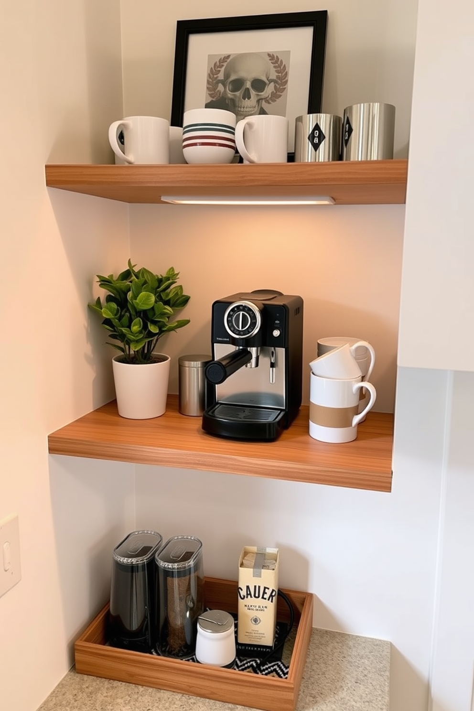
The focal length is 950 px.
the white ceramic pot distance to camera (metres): 1.52
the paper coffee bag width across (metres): 0.06
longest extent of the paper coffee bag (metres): 0.16
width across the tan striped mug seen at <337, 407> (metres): 0.11
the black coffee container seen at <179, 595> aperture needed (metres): 0.07
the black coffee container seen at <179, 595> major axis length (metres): 0.20
